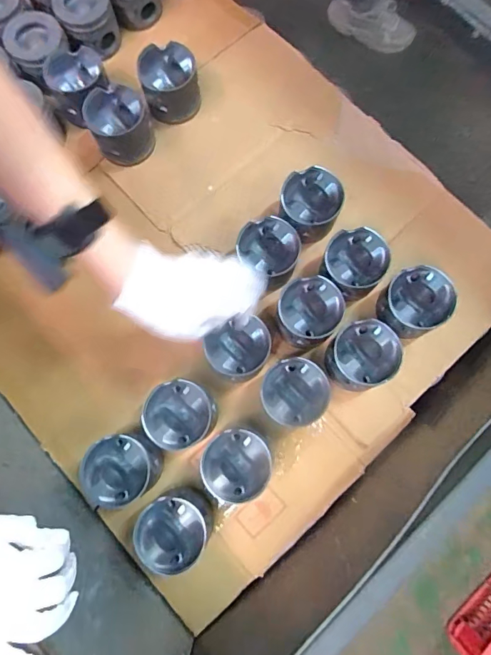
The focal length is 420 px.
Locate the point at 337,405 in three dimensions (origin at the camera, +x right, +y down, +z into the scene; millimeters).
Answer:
(130, 111, 600)

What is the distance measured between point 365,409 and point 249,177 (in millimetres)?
401

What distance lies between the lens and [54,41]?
26.08 inches

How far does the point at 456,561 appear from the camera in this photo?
932 millimetres

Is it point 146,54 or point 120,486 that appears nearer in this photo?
point 120,486

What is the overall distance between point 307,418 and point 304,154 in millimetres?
419

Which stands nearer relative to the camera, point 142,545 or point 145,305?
point 145,305

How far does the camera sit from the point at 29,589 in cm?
36.8

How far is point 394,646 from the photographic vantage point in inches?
36.63

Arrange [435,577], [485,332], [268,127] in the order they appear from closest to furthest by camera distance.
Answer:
[485,332] < [268,127] < [435,577]

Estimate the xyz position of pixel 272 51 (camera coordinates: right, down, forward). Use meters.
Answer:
(0.046, -0.473, 0.723)

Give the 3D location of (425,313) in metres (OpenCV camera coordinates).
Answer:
(0.248, -0.019, 0.583)

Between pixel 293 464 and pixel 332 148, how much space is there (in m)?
0.494

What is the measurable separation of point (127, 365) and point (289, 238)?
0.999ft

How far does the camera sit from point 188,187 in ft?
2.233

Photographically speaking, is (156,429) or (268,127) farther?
(268,127)

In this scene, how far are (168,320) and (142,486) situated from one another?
247 mm

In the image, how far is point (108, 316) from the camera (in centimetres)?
65.1

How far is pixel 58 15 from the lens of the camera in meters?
0.662

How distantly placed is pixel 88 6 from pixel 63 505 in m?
0.753

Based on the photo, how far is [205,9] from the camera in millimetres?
744

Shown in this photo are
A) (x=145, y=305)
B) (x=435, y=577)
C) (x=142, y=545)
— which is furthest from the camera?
(x=435, y=577)

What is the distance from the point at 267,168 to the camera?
0.680m
